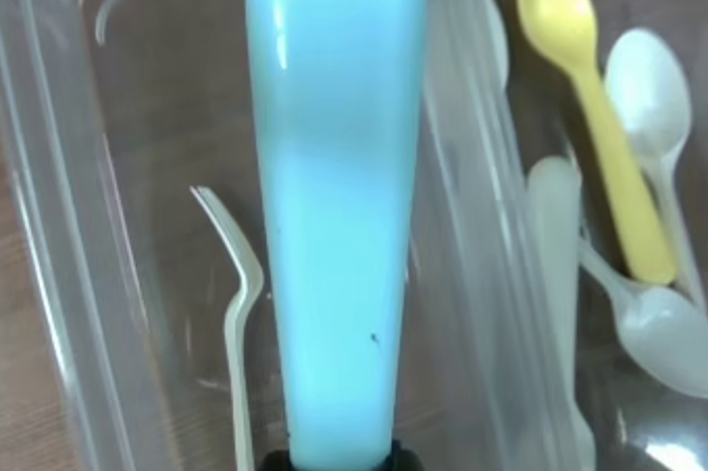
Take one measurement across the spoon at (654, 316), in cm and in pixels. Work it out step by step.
True span ≈ 3.4 cm
Edges: (628, 353), (672, 292)
Apparent span = √((672 - 628)² + (353 - 292)²) = 75 px
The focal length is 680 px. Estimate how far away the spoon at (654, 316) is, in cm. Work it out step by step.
Depth = focal length × true span / apparent span = 680 × 3.4 / 75 = 30.8 cm
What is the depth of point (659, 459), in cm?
31.3
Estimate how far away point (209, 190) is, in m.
0.285
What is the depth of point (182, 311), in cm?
28.4
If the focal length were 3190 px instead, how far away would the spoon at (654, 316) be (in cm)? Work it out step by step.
Depth = focal length × true span / apparent span = 3190 × 3.4 / 75 = 144.6 cm
